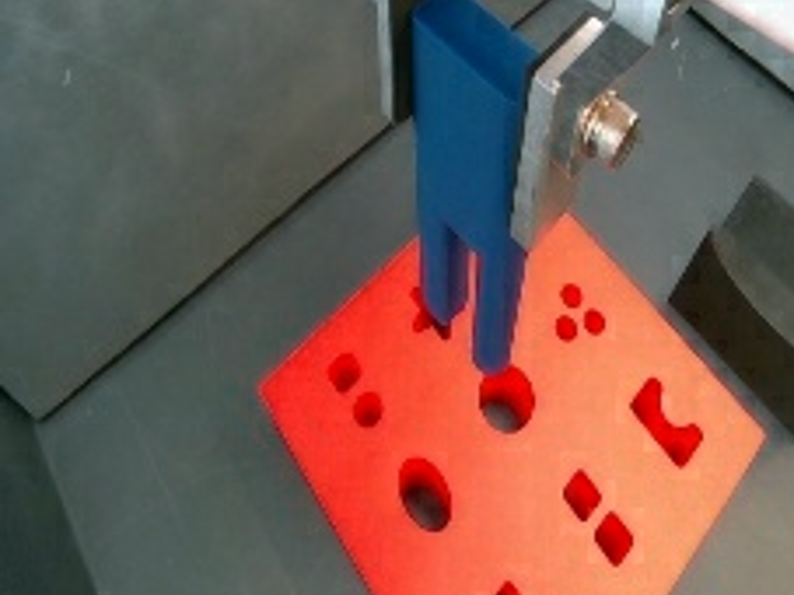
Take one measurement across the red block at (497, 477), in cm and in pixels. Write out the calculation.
Actual span ≈ 22.8 cm
Endpoints: (371, 589), (668, 327)
Span in pixels = √((668 - 371)² + (589 - 327)²) = 396 px
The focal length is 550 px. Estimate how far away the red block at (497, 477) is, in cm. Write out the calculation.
Distance = focal length × actual span / span in pixels = 550 × 22.8 / 396 = 31.7 cm
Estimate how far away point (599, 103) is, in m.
0.113
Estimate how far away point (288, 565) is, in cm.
35.3
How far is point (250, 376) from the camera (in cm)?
40.5
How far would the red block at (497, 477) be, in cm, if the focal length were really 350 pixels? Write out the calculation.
Distance = focal length × actual span / span in pixels = 350 × 22.8 / 396 = 20.2 cm
